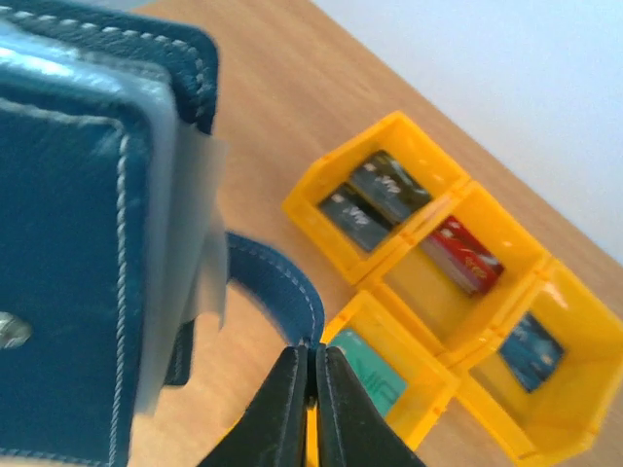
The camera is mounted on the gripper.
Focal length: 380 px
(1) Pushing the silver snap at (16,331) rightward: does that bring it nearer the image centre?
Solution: yes
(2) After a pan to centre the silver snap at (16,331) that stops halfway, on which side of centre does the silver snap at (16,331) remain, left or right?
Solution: left
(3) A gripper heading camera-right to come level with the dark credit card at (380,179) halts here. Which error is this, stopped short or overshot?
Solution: stopped short
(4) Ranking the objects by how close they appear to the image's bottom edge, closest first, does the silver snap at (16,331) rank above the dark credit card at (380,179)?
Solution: yes
